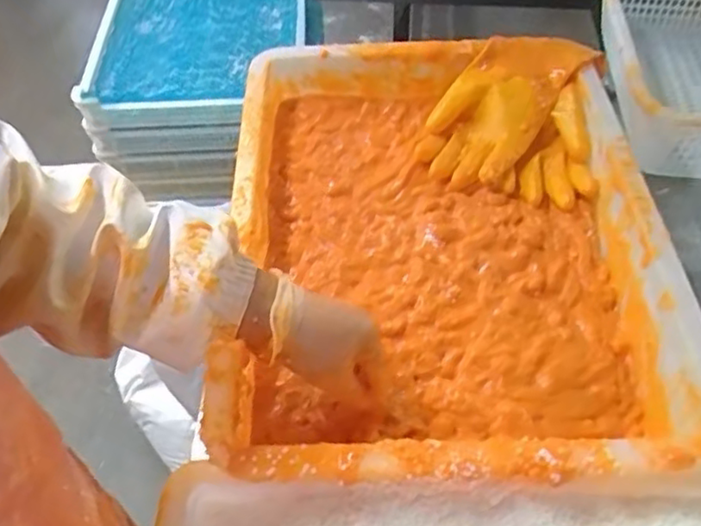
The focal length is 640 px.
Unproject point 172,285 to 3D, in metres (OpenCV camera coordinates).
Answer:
(-0.107, 0.014, 0.383)

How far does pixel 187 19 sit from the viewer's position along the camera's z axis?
4.366 feet

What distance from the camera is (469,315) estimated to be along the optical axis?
57.5 cm

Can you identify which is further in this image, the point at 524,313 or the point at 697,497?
the point at 524,313

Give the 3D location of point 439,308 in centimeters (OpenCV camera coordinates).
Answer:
(8.0, 4.1, 57.7)

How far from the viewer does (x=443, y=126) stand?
2.384 feet

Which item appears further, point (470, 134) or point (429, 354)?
point (470, 134)

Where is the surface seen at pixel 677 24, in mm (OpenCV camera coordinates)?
(547, -399, 1063)

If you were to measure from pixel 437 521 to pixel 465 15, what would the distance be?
1.099 metres

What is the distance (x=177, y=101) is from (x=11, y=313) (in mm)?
757

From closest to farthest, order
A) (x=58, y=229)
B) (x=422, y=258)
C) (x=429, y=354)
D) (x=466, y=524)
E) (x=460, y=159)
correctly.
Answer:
1. (x=58, y=229)
2. (x=466, y=524)
3. (x=429, y=354)
4. (x=422, y=258)
5. (x=460, y=159)

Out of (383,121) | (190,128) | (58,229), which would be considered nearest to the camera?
(58,229)

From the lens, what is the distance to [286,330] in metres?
0.417

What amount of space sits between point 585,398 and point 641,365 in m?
0.064

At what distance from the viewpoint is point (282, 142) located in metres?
0.717

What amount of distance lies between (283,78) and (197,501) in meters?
0.492

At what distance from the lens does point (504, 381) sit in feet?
1.760

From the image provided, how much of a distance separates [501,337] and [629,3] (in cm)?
74.2

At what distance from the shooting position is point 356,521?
444 mm

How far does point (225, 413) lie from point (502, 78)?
0.503 m

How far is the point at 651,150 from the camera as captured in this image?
0.769 meters

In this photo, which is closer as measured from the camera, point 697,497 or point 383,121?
point 697,497

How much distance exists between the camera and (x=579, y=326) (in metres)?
0.576
